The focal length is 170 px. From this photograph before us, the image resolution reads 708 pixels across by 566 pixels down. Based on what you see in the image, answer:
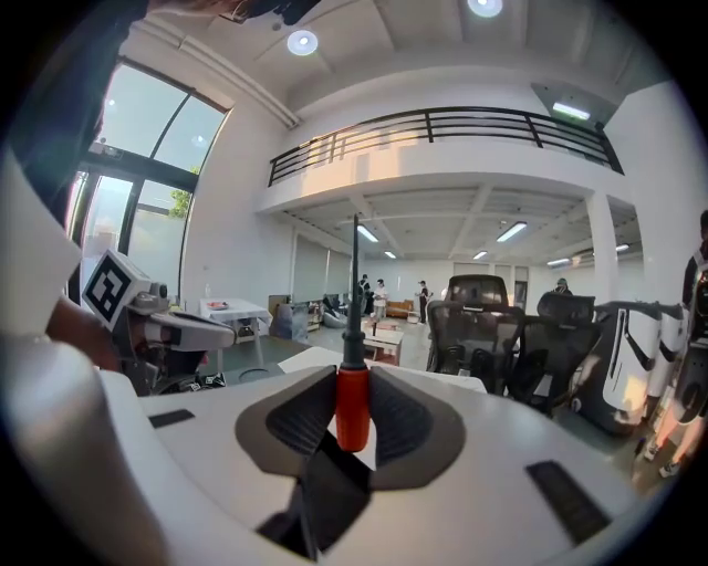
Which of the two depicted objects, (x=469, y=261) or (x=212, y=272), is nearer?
(x=212, y=272)

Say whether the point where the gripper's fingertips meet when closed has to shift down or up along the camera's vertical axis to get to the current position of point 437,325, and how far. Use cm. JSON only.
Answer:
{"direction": "down", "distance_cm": 18.8}

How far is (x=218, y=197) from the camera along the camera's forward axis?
7.409 ft

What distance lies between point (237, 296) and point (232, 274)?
1.444ft

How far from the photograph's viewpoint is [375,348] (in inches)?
83.09

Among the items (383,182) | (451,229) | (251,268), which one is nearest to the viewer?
(383,182)

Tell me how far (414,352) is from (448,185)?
10.446 ft

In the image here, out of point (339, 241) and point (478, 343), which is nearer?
point (478, 343)

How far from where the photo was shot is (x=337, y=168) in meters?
2.085

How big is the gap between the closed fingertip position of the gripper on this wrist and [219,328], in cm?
16.8

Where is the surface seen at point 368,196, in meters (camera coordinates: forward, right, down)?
(2.710, 0.229, -1.531)

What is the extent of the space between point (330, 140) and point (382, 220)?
196.1 cm

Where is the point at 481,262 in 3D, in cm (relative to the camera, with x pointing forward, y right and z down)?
(480.5, 421.6, -71.8)

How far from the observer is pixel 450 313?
0.826 metres

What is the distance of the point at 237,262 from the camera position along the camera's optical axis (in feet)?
9.165

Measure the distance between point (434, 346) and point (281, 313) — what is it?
353.2 centimetres

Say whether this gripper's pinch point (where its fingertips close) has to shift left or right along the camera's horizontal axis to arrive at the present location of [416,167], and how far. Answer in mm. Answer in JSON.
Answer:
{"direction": "right", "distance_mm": 713}

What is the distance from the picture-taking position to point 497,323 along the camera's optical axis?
2.206 ft

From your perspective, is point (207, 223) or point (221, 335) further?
point (207, 223)

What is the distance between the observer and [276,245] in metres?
3.576

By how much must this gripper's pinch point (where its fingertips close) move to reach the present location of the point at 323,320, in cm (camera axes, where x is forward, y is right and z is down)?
(519.4, -103.8, 112.2)

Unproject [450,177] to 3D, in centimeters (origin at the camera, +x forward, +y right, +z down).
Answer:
(159.7, 110.4, -124.1)

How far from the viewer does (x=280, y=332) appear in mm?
3704

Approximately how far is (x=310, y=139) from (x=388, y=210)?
86.72 inches

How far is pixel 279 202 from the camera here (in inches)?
102.22

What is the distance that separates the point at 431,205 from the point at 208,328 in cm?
339.2

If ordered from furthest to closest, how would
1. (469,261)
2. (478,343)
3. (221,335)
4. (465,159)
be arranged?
(469,261)
(465,159)
(478,343)
(221,335)
